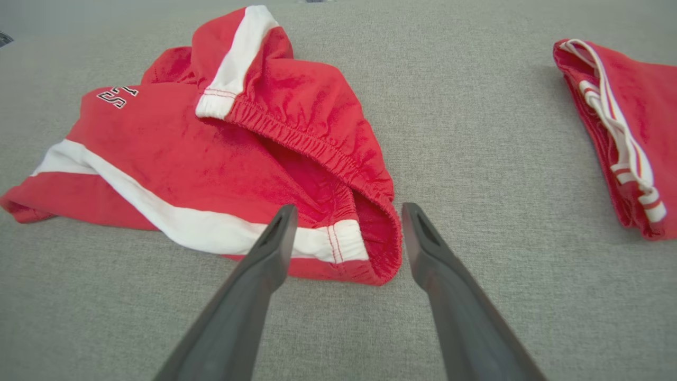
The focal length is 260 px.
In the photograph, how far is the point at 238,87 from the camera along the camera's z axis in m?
0.17

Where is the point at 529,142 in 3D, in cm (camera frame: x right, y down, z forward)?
(15.0, -3.6, 20.1)

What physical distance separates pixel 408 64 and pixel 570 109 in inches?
5.65

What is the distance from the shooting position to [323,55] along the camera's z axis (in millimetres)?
266

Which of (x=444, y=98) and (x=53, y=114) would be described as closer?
(x=444, y=98)

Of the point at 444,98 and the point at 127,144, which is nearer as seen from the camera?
the point at 127,144

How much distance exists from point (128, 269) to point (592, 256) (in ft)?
1.03

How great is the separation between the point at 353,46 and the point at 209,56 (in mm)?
144

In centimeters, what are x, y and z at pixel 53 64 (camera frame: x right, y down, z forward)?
(-37.0, -16.3, 31.9)

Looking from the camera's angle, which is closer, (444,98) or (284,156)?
(284,156)

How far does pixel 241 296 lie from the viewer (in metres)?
0.07

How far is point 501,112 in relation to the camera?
0.22 meters

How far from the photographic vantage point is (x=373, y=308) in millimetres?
161

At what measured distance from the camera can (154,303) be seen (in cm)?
17.4

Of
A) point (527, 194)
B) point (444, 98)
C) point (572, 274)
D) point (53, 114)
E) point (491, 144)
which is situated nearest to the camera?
point (572, 274)

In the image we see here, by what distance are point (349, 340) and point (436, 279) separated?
106mm

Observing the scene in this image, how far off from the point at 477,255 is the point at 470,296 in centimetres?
11.6

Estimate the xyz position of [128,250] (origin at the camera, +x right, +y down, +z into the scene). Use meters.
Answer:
(-0.155, 0.045, 0.189)

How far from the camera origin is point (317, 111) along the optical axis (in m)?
0.18

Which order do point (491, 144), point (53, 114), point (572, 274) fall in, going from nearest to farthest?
point (572, 274) → point (491, 144) → point (53, 114)

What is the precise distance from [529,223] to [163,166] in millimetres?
260

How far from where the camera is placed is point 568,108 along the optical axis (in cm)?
21.3

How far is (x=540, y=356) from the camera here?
0.14m
